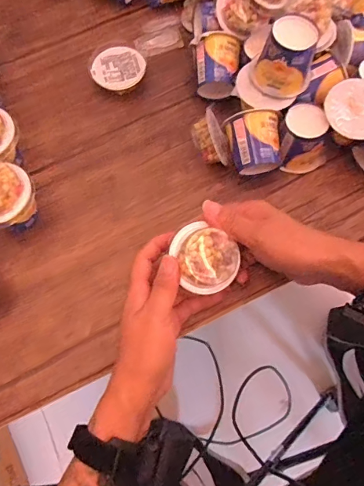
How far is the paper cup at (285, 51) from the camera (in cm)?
42.5
